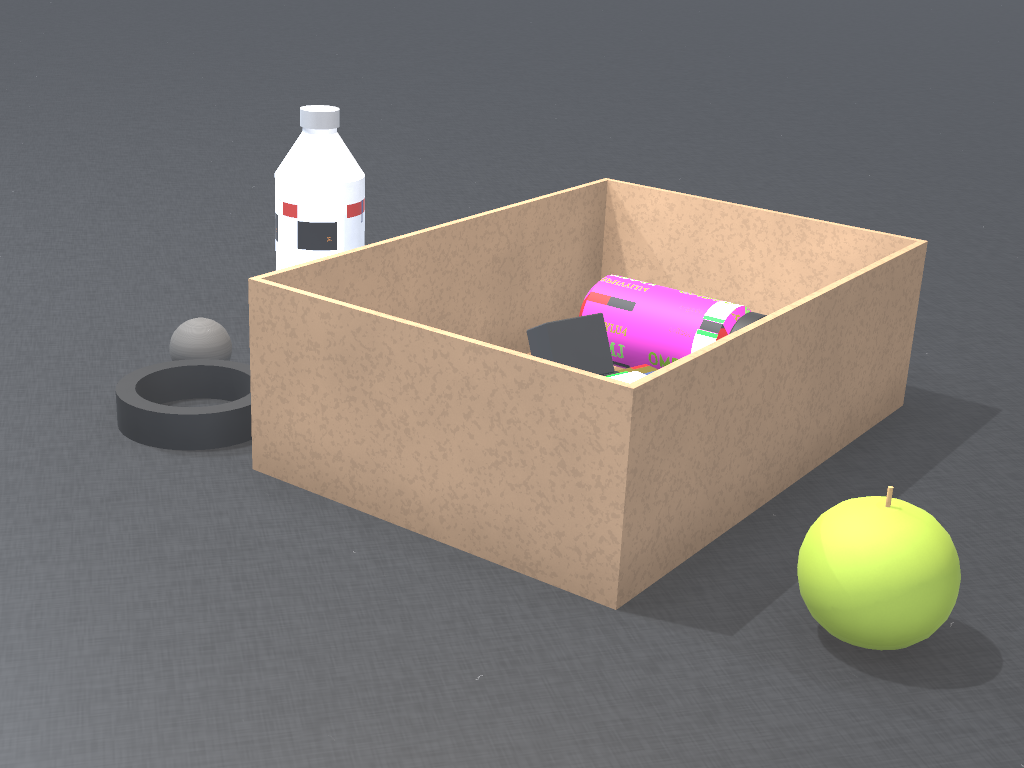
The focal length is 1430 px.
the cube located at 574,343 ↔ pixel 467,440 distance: 0.174 metres
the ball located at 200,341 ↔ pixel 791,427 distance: 0.403 metres
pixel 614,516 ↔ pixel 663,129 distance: 1.338 metres
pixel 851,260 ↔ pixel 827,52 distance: 1.942 metres
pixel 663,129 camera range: 1.971 metres
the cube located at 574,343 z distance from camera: 0.907 metres
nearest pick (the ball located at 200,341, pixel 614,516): pixel 614,516
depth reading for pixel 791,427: 0.856 metres
